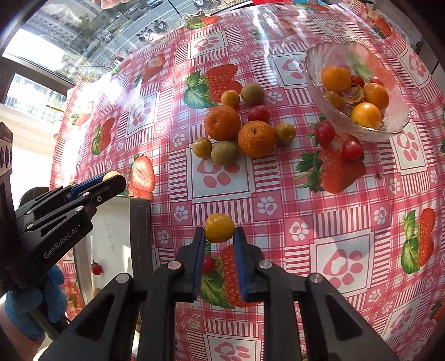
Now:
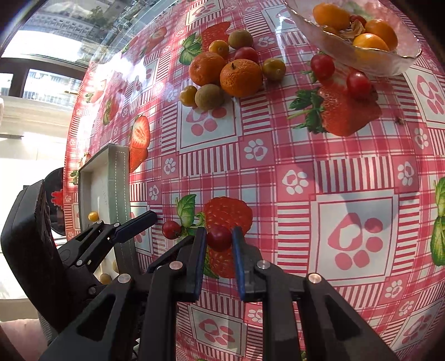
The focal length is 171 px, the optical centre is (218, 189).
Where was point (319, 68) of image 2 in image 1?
[323, 136]
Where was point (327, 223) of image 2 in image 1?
[322, 258]
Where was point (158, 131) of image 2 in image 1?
[164, 176]
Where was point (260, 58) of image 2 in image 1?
[269, 116]
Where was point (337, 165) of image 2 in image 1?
[330, 216]
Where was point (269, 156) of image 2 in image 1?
[279, 211]
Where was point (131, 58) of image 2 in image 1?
[124, 83]
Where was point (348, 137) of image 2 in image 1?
[339, 193]
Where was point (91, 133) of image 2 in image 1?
[76, 160]
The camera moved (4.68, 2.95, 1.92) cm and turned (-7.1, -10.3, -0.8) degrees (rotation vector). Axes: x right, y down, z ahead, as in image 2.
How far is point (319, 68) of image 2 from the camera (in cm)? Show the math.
Match in image 1: (323, 136)
Lens distortion: too large to triangulate
Depth ≈ 9.2 cm
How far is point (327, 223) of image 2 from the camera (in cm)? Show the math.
Match in image 1: (322, 258)
Lens distortion: too large to triangulate
Depth ≈ 10.4 cm
